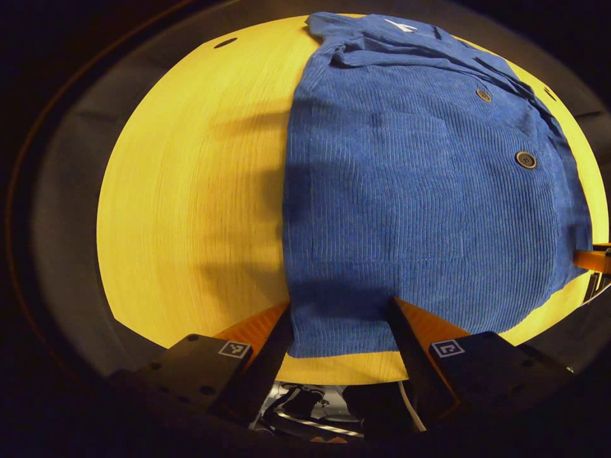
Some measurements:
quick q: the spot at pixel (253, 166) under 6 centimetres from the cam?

no

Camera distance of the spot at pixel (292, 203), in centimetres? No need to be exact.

around 15 centimetres

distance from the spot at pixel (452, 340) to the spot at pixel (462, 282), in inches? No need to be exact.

around 3 inches

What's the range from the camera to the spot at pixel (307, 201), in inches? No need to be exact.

around 6 inches

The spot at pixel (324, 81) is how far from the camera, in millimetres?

around 143 millimetres

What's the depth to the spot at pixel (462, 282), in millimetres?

around 120 millimetres

